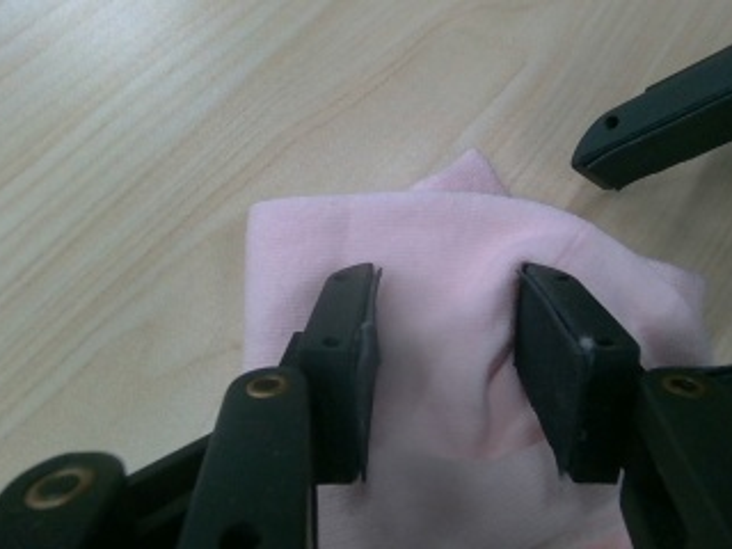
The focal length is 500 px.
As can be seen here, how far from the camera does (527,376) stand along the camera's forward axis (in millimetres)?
87

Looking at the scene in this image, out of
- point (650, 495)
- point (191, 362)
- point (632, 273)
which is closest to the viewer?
point (650, 495)

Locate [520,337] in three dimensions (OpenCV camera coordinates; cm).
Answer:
(2.9, 1.2, 9.1)

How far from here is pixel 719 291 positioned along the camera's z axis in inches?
4.73

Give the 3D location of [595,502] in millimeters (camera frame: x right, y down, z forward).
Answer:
(46, 45, 95)

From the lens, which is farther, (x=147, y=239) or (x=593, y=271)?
(x=147, y=239)

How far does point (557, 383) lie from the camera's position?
73 mm

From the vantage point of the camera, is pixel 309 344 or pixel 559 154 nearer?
pixel 309 344

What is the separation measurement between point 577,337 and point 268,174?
9.6cm

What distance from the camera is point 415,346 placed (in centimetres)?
9.5

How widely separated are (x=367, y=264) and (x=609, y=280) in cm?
4.7

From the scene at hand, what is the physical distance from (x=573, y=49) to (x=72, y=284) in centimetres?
15.4

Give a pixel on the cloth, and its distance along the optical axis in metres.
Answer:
(442, 229), 0.096 metres

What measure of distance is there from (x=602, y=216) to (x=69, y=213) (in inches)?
5.56

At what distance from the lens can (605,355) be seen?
2.49 inches

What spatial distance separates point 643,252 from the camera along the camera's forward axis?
124 millimetres

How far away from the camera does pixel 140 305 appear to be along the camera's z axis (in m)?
0.13

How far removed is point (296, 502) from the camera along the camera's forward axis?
48 mm
